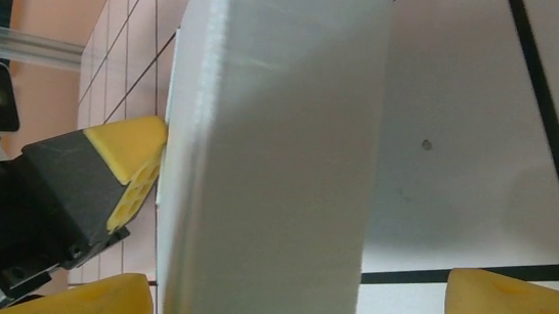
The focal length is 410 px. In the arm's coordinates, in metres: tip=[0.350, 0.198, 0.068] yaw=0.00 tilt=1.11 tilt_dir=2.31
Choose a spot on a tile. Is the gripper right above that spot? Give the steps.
Tile: pixel (469, 195)
Spot straight below the gripper: (297, 292)
Offset right in the image ≈ 0.013 m
Offset up in the image ≈ 0.025 m
Image right, in the arm's axes = (cos(yaw), sin(yaw)) = (cos(0.00), sin(0.00)) = (1.000, 0.000)
Image up, in the arm's axes = (-sin(yaw), cos(yaw)) = (0.000, 1.000)
Move = offset right × image right + offset up × image up = 0.013 × (1.000, 0.000) + 0.025 × (0.000, 1.000) = (0.013, 0.025) m
Goal = tip + move = (0.350, 0.198) + (0.013, 0.025) = (0.363, 0.223) m
Length of the move = √(0.013² + 0.025²) = 0.028 m
Lined up (within 0.02 m)? 0.028 ≥ 0.02, so no
